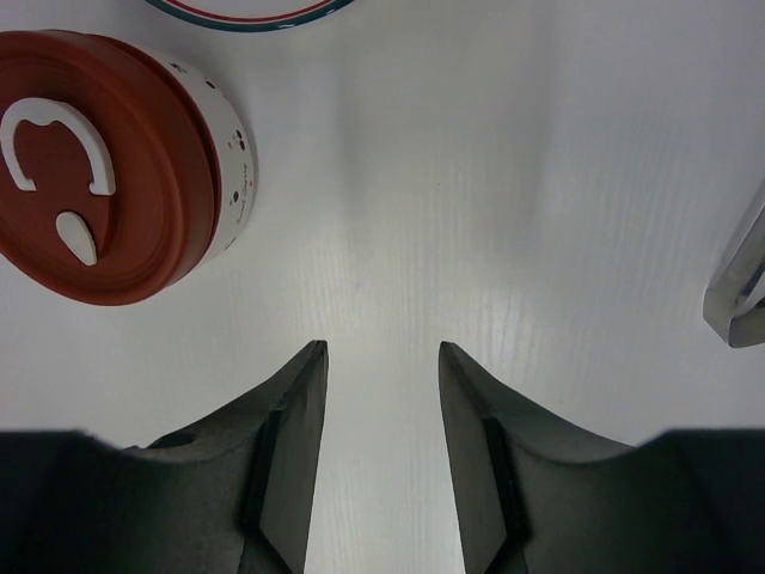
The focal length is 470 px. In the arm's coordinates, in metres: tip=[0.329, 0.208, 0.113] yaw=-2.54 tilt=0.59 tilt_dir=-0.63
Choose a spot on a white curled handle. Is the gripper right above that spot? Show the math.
White curled handle: at (38, 110)
Where the gripper would land: (427, 269)
Gap right in the image: about -0.140 m
Gap up in the image: about 0.078 m
Image right, in the arm's axes = (cos(yaw), sin(yaw)) = (cos(-2.54), sin(-2.54)) = (-0.824, -0.566)
Image up, in the arm's axes = (-sin(yaw), cos(yaw)) = (0.566, -0.824)
Move = gap right * image right + gap up * image up = -0.140 * (-0.824, -0.566) + 0.078 * (0.566, -0.824) = (0.160, 0.015) m
New position = tip + move = (0.329, 0.208) + (0.160, 0.015) = (0.489, 0.223) m
Length of the move = sqrt(0.160^2 + 0.015^2) = 0.161 m
Lined up (within 0.02 m)? 0.161 >= 0.02, so no
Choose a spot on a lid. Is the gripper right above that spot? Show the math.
Lid: at (108, 191)
Where the gripper would land: (427, 269)
Gap right in the image: about -0.121 m
Gap up in the image: about 0.047 m
Image right, in the arm's axes = (cos(yaw), sin(yaw)) = (cos(-2.54), sin(-2.54)) = (-0.824, -0.566)
Image up, in the arm's axes = (-sin(yaw), cos(yaw)) = (0.566, -0.824)
Move = gap right * image right + gap up * image up = -0.121 * (-0.824, -0.566) + 0.047 * (0.566, -0.824) = (0.126, 0.030) m
New position = tip + move = (0.329, 0.208) + (0.126, 0.030) = (0.455, 0.238) m
Length of the move = sqrt(0.126^2 + 0.030^2) = 0.130 m
Lined up (within 0.02 m)? 0.130 >= 0.02, so no
